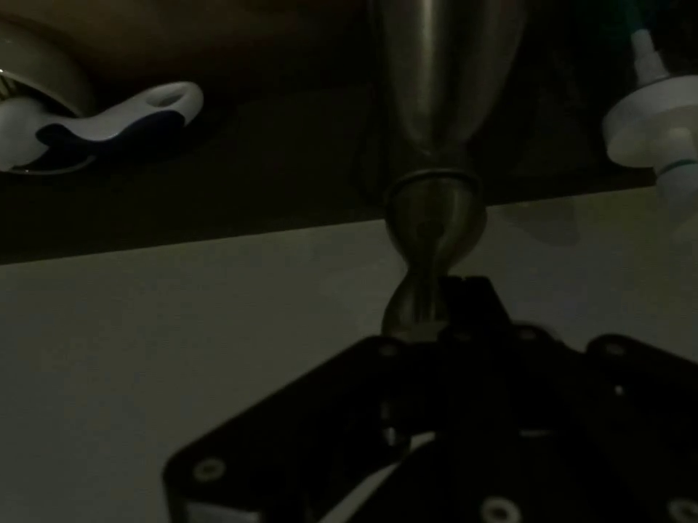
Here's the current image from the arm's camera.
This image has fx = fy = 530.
Seen from the camera, the handle at (436, 210) lies at a depth of 9.5 in.
From the viewpoint of this photo, the surface at (6, 35) is 13.1 in away.
distance from the handle at (436, 210) to the surface at (65, 219) is roughly 12.7 in
In the real scene, the surface at (294, 63) and the surface at (78, 180) are separated by 7.8 in, point to point.
The surface at (252, 234) lies at roughly 15.7 in from the camera.
The camera is separated from the surface at (139, 463) by 14.6 in.
